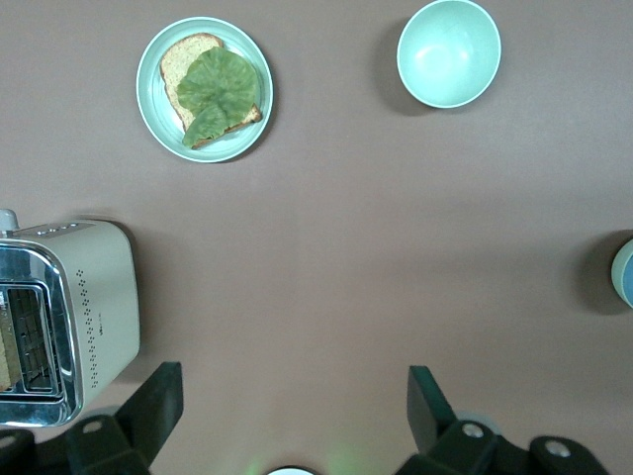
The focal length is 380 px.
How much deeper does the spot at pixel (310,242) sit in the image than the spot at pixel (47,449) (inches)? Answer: 20.2 inches.
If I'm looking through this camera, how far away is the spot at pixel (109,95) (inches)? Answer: 22.8 inches.
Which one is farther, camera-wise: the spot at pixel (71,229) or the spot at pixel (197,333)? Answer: The spot at pixel (197,333).
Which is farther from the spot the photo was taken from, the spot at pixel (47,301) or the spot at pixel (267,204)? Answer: The spot at pixel (267,204).
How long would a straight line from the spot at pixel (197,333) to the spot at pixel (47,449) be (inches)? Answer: 22.9 inches.
